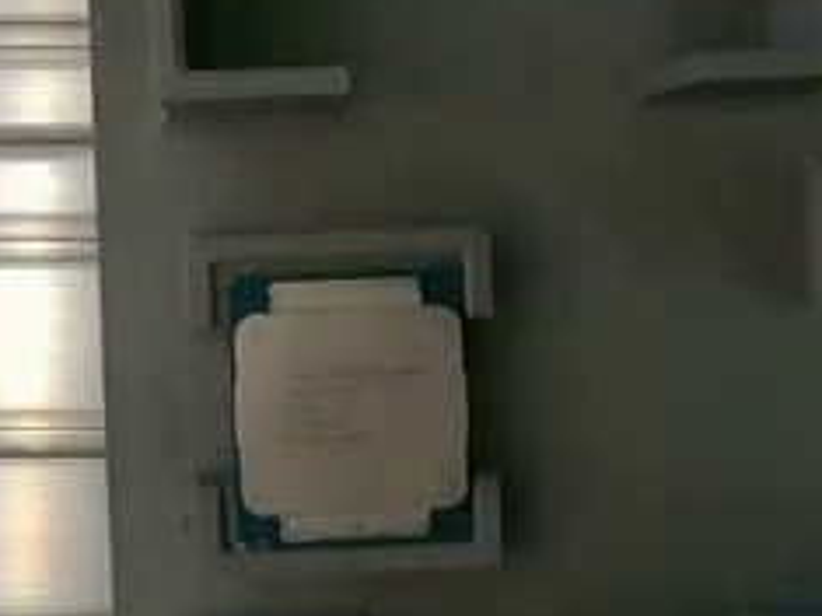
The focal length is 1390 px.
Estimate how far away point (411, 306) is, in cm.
25.9
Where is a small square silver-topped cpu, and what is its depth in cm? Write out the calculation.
Pixel: (348, 372)
Opposite edges: (346, 282), (355, 537)
Size in pixels = √((355 - 346)² + (537 - 282)²) = 255 px
Physical size ≈ 4.8 cm
Depth = focal length × physical size / size in pixels = 1390 × 4.8 / 255 = 26.2 cm
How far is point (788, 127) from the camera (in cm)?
27.5
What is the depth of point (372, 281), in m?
0.260
